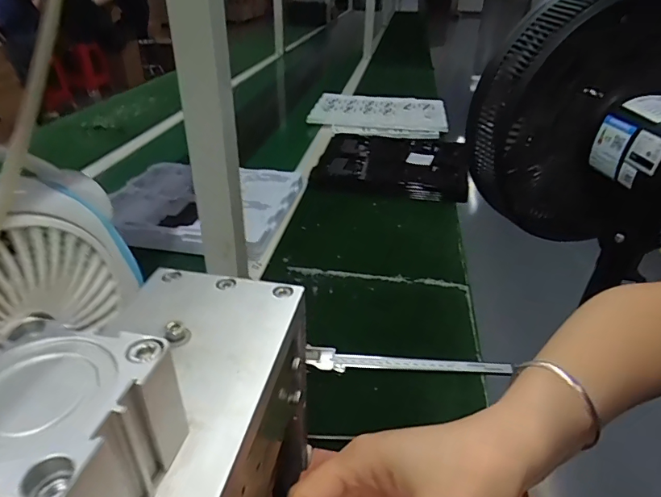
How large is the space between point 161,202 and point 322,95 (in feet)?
2.511

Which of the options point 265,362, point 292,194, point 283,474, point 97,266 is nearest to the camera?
point 265,362

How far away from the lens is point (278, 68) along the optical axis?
2130 mm

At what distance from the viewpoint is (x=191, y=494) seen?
13.9 centimetres

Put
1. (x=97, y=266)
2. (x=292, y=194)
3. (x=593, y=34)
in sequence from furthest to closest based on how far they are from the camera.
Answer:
(x=292, y=194)
(x=593, y=34)
(x=97, y=266)

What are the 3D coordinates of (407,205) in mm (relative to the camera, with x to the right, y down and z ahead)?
(146, -82, 854)

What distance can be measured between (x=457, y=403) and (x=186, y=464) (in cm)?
38.2

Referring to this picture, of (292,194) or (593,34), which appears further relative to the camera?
(292,194)

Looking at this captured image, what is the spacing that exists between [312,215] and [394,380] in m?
0.370

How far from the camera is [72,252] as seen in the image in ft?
1.207

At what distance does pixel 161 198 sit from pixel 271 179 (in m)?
0.204

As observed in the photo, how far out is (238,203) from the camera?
1.711 feet

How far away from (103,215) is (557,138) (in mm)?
598

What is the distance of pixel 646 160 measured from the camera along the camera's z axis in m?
0.478

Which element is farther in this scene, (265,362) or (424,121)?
(424,121)

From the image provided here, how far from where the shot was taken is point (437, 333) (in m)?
0.568

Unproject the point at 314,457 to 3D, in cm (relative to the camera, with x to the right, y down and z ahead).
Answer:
(-1.0, 13.6, 29.6)

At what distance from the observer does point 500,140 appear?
0.718 meters

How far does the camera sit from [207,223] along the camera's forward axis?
51.3 centimetres

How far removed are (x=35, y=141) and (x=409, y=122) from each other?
93.3 cm

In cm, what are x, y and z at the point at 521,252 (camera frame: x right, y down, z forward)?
(26.9, 0.5, 63.8)

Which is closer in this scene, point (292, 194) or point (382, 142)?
point (292, 194)

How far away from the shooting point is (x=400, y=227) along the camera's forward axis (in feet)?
2.602
